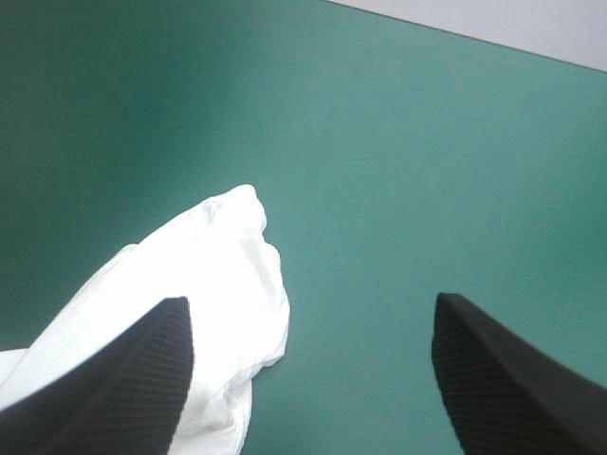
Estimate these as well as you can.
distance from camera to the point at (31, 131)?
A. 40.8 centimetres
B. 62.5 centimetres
A.
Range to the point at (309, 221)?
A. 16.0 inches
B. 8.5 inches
A.
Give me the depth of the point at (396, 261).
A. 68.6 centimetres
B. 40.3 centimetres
B.
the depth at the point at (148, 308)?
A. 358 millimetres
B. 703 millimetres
A.
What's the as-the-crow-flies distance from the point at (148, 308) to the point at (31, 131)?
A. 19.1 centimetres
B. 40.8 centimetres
A.
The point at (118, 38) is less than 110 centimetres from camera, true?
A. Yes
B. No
A.
